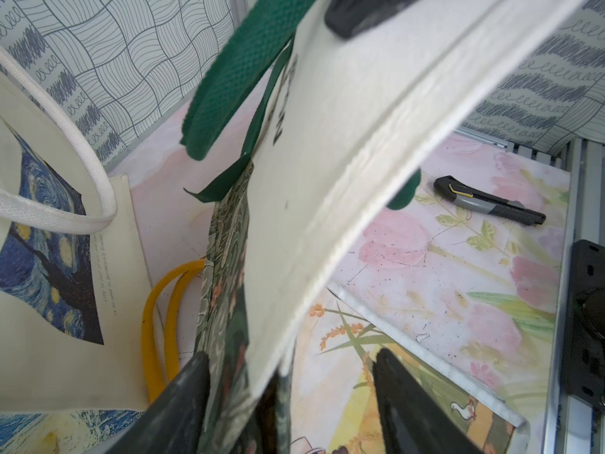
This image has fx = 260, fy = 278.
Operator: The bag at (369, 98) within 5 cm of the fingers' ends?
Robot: No.
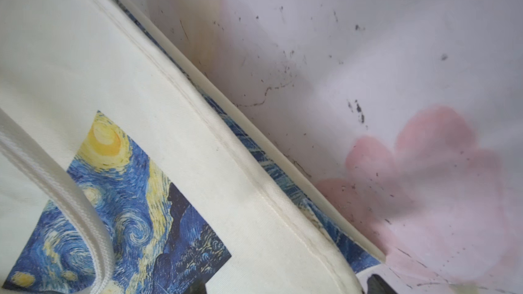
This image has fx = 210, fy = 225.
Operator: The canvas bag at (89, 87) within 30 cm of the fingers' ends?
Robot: Yes.
